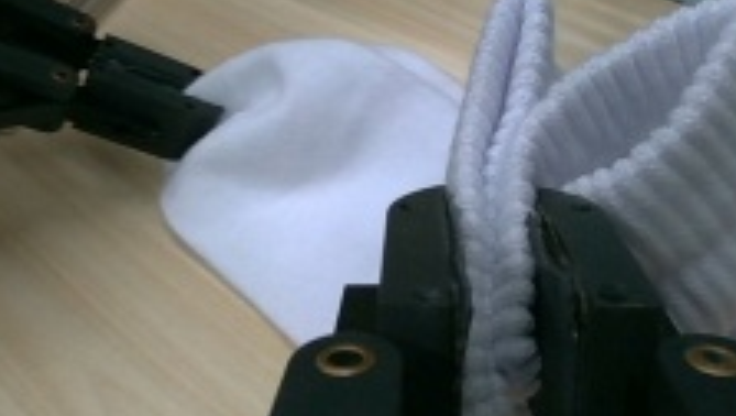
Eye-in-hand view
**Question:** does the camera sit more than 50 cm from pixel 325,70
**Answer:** no

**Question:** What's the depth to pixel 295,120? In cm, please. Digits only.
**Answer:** 21.4

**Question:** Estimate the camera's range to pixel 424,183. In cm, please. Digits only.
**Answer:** 20.6

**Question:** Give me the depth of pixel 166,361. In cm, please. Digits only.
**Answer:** 21.6

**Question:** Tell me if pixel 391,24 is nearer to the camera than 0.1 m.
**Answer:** no

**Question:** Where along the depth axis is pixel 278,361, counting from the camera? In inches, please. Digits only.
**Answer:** 8.1

